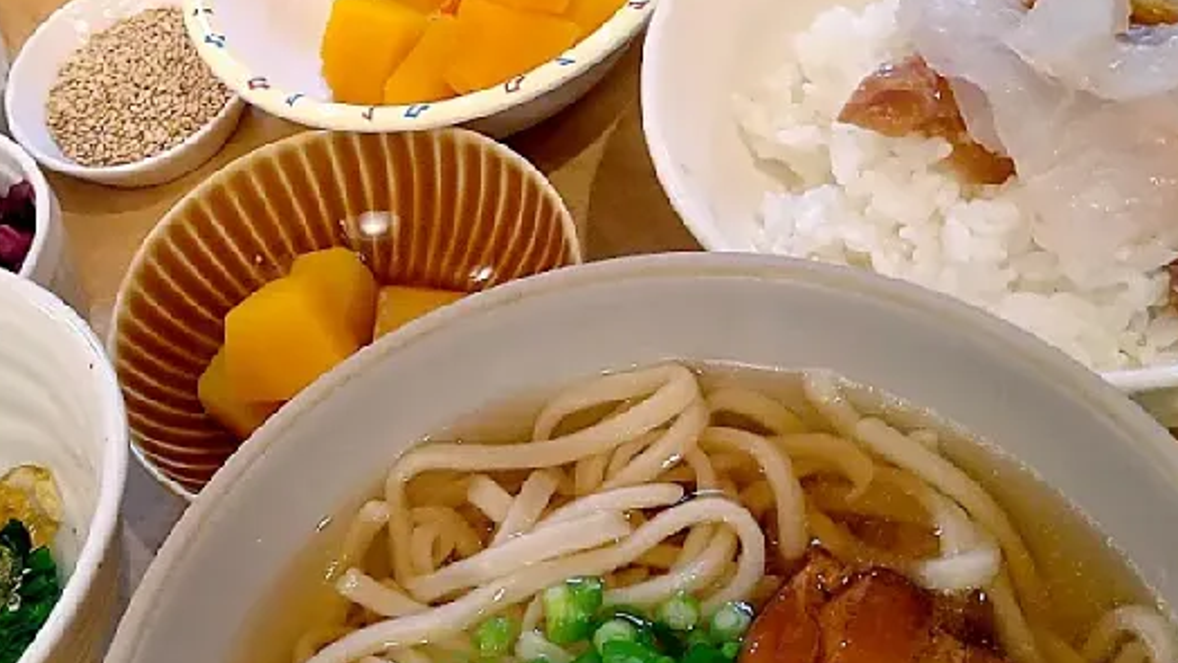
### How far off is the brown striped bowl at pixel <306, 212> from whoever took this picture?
Approximately 47.7 cm.

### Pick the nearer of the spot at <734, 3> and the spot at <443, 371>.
The spot at <443, 371>, I think.

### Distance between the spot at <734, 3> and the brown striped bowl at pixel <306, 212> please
Close to 10.3 cm.

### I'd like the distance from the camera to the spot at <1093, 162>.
Maybe 40.8 cm.

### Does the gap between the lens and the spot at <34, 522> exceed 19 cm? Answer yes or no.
Yes.

